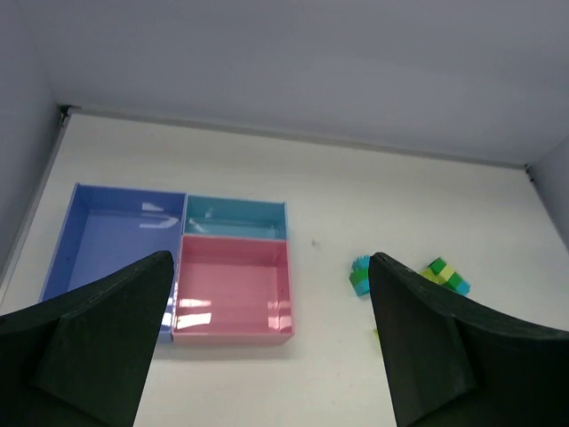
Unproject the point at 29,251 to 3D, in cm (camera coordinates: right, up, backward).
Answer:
(-38.9, -5.0, -53.2)

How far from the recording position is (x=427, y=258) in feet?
2.253

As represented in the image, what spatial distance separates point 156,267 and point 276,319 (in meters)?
0.451

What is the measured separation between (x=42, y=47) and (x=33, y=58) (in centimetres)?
2.5

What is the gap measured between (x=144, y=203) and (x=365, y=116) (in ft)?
1.641

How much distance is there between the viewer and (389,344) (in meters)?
0.118

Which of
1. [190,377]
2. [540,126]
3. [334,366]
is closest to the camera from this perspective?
[190,377]

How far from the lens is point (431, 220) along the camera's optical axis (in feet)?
2.429

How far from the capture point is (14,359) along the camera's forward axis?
0.063 meters

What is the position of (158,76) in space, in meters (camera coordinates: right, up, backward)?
(-0.231, 0.270, -0.652)

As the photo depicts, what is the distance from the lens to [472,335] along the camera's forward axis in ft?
0.222

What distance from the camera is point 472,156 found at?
2.963 ft

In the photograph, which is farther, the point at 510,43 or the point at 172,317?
the point at 510,43

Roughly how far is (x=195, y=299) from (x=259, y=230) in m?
0.166

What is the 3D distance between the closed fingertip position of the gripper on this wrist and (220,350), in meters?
0.419

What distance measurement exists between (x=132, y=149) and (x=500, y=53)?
728 millimetres

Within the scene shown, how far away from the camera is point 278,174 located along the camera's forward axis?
2.350 feet

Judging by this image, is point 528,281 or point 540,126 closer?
point 528,281

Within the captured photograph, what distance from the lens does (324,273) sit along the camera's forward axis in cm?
62.1

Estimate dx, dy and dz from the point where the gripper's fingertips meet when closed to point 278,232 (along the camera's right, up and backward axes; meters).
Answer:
(0.002, -0.007, -0.465)

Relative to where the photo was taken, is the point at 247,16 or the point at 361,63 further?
the point at 361,63

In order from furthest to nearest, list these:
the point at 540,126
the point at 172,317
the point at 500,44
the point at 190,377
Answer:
the point at 540,126
the point at 500,44
the point at 190,377
the point at 172,317

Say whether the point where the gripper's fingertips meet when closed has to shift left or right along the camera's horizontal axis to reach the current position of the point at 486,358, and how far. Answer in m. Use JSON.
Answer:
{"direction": "right", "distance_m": 0.043}

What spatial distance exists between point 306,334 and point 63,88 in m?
0.643

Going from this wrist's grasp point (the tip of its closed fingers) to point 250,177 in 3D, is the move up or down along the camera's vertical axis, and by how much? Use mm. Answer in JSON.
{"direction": "up", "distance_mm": 100}

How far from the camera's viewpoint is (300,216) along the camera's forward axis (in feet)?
2.212

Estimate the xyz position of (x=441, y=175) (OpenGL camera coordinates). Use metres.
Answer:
(0.381, 0.103, -0.820)
